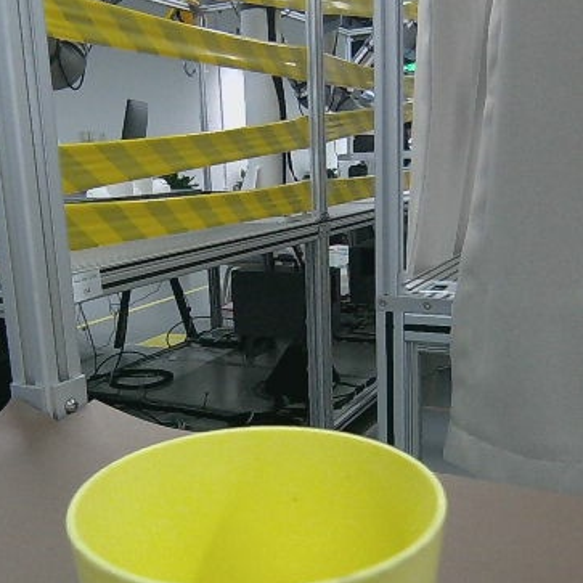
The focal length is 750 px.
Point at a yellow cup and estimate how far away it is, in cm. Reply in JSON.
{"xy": [257, 562], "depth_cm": 19.2}
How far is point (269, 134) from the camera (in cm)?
200.3
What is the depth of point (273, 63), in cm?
201.4
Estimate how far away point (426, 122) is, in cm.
109.8
